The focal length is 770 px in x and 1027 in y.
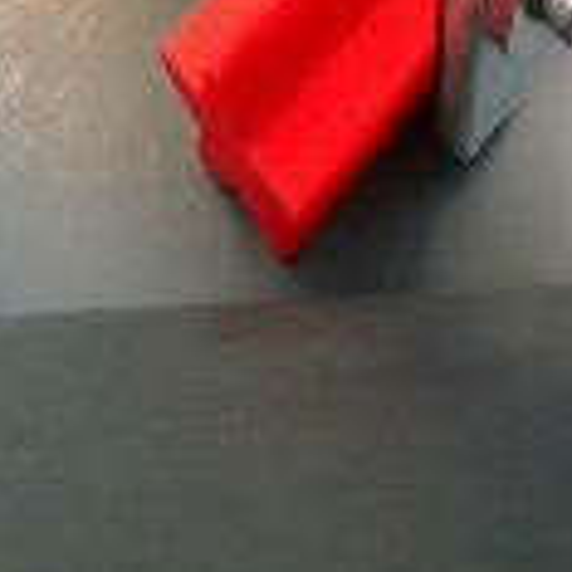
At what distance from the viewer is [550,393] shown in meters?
0.09

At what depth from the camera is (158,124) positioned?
0.15 metres

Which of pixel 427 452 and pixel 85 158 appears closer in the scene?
pixel 427 452

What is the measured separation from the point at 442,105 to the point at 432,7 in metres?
0.01

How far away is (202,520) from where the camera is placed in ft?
0.25

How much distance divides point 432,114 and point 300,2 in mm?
32

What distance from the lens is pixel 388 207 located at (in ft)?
0.45

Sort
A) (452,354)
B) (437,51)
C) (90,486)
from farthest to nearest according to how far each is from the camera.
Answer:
(437,51) → (452,354) → (90,486)

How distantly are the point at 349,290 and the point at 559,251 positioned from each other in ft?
0.12

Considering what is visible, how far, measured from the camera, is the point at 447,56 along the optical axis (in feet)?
0.41

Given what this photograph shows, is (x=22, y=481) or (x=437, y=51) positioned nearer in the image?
(x=22, y=481)

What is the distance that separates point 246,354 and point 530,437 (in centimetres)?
4.2

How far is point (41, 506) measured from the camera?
3.13 inches

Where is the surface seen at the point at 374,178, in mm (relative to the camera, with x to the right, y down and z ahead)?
(16, -15, 140)

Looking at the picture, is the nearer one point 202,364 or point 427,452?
point 427,452

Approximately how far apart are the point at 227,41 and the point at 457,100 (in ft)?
0.13

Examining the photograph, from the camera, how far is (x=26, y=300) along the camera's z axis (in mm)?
139

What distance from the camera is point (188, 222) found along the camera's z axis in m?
0.14

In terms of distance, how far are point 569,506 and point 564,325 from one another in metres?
0.04

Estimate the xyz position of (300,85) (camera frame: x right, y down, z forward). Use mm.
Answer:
(3, -26, 129)

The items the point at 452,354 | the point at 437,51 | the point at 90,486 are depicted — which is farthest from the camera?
the point at 437,51

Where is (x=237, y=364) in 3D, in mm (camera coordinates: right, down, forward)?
(-6, 8, 106)

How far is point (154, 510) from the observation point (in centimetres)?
7.7
